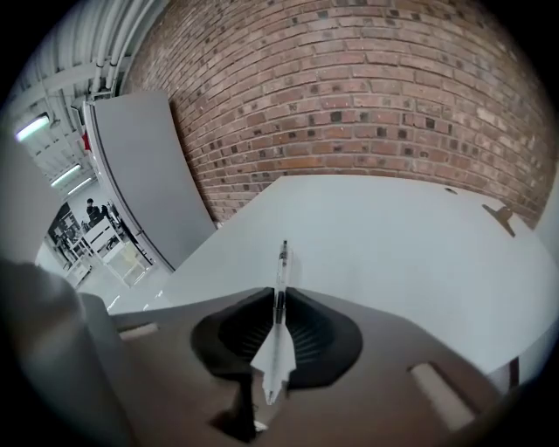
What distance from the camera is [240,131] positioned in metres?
0.60

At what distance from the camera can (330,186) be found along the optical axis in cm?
44.0

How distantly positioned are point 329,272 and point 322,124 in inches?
21.61

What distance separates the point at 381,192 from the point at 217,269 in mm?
492

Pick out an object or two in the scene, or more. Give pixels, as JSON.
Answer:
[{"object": "brick wall", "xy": [349, 87]}, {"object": "pen", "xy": [281, 261]}]

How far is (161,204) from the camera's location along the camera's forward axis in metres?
0.69

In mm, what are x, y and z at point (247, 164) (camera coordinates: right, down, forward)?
(-182, -338, 703)

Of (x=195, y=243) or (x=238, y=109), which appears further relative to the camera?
(x=195, y=243)

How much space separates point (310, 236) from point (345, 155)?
43.4 cm

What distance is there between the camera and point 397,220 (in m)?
0.24

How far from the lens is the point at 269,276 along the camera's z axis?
20.3cm

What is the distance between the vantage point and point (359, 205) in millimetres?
318

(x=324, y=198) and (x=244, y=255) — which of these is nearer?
(x=244, y=255)

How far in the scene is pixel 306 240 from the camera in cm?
25.4

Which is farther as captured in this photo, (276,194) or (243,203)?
(243,203)

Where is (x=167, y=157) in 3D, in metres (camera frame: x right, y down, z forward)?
(-0.756, -0.448, 0.674)

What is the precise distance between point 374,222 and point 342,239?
98 mm

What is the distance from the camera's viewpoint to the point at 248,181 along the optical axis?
772mm
